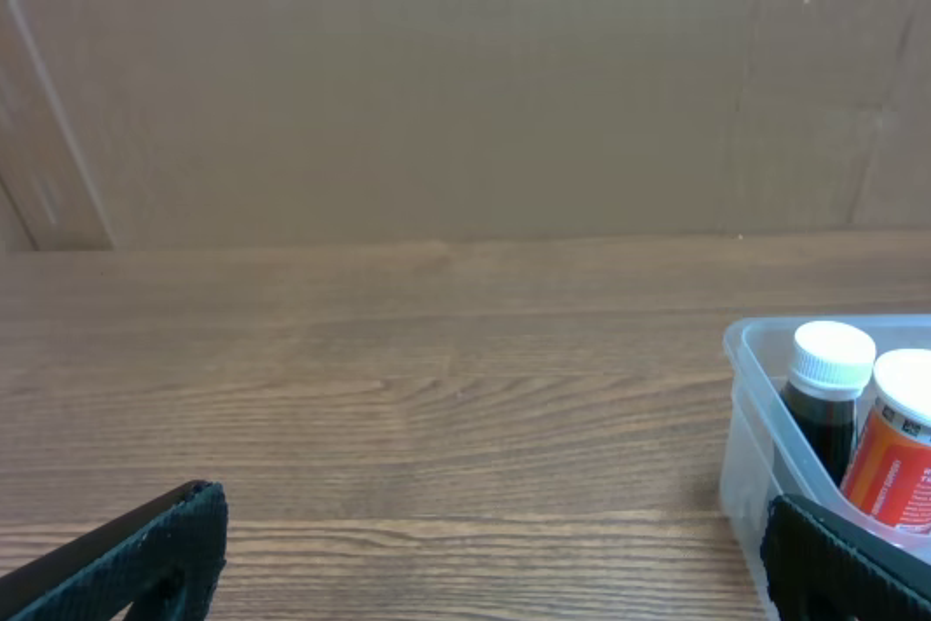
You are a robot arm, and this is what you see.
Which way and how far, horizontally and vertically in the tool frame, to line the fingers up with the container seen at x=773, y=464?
114mm to the right and 83mm down
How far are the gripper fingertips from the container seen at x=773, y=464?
178mm
